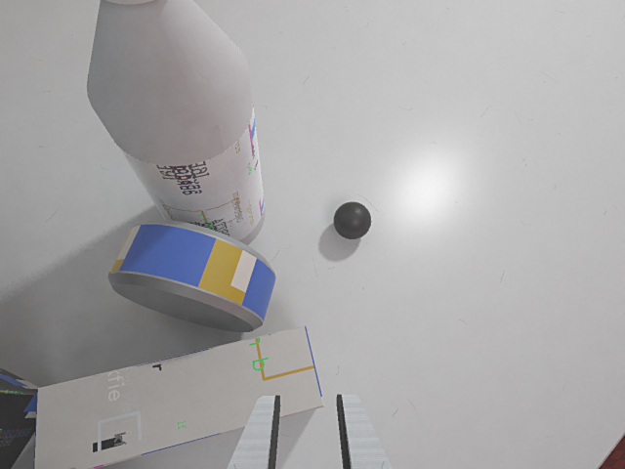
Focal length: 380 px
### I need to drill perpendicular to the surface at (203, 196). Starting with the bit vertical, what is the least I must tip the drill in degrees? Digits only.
90

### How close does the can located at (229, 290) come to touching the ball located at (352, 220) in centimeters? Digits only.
6

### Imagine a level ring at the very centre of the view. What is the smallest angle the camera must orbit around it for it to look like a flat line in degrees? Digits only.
65

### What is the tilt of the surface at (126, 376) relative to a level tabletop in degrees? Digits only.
0

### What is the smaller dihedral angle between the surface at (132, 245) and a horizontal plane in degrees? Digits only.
38

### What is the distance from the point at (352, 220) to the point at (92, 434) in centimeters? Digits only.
18

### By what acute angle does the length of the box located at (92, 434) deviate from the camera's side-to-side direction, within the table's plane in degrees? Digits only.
14

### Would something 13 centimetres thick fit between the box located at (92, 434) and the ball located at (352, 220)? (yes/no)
No.

